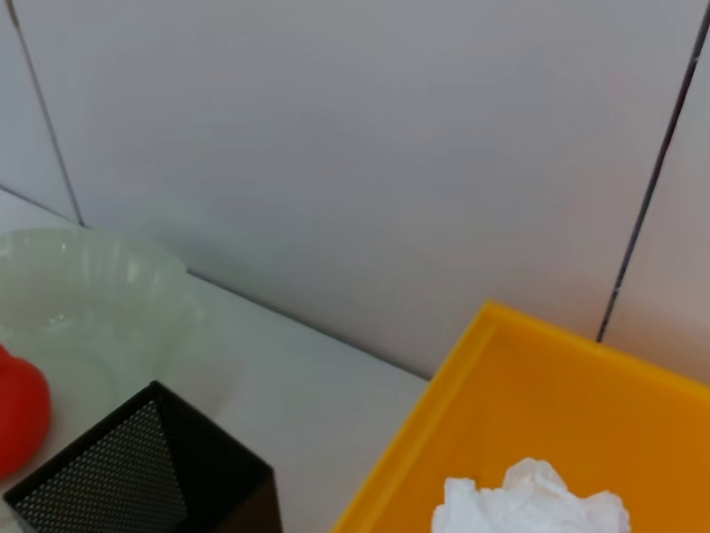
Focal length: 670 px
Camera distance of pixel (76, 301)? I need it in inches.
17.8 inches

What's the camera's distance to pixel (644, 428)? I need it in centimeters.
29.7 centimeters

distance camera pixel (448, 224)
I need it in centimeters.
35.2 centimeters

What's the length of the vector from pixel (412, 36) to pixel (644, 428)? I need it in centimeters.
19.9 centimeters

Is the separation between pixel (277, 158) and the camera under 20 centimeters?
nope

